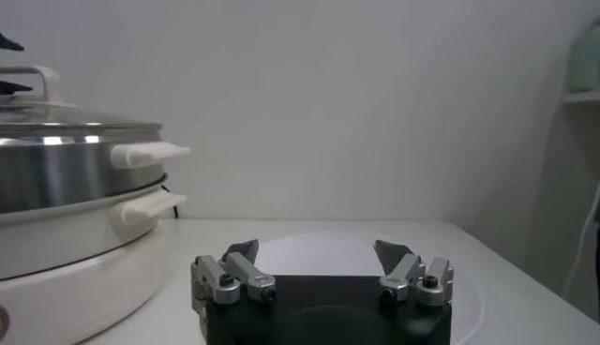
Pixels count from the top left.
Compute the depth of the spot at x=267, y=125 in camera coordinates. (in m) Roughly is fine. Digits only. 0.66
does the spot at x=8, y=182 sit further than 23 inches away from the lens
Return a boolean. false
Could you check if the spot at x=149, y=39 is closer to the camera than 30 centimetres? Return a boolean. false
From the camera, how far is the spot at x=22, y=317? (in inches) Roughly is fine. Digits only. 10
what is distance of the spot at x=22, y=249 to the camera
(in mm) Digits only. 259
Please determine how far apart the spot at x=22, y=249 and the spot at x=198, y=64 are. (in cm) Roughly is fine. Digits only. 49
